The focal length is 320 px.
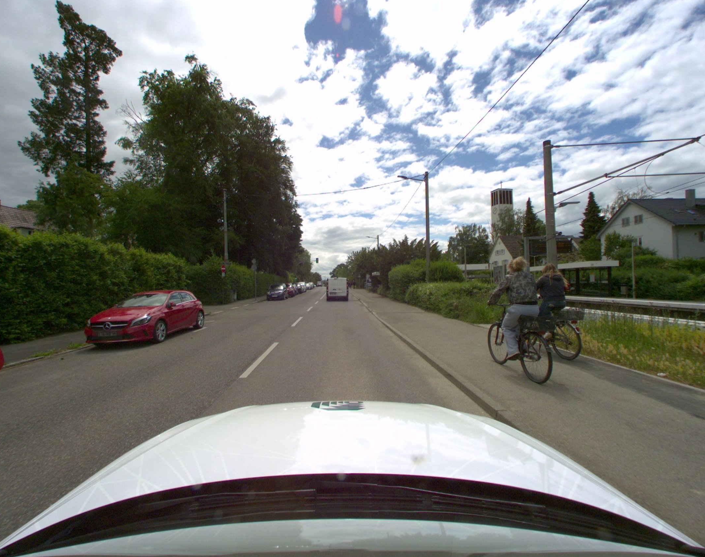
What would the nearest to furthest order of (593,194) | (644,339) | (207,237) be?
1. (644,339)
2. (207,237)
3. (593,194)

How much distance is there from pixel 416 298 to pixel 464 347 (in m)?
12.5

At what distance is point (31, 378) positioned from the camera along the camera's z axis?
17.1 ft

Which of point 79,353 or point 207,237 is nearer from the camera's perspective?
point 79,353

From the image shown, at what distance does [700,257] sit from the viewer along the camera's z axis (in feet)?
126

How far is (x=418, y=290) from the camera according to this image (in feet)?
61.8

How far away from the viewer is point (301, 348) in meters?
7.29

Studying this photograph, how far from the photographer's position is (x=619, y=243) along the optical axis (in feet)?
135

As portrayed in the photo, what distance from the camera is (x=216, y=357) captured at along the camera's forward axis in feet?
21.1

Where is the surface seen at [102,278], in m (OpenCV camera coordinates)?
(-9.96, -0.01, 12.05)

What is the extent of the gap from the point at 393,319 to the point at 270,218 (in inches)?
1544

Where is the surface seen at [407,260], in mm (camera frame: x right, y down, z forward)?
(5023, -1662, 30302)

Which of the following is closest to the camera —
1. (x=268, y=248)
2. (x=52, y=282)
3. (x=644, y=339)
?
(x=644, y=339)

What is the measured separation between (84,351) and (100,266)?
205 inches

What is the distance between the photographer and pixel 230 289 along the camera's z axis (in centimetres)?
2518

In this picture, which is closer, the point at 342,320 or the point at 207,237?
the point at 342,320

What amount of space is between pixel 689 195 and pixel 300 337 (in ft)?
179

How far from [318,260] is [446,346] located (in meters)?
59.2

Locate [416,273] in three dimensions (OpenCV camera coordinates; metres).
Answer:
(4.50, -0.36, 23.28)

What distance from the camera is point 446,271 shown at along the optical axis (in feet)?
71.5

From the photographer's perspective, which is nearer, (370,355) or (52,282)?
(370,355)

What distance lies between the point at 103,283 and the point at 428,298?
47.4ft

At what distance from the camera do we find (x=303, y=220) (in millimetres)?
56730
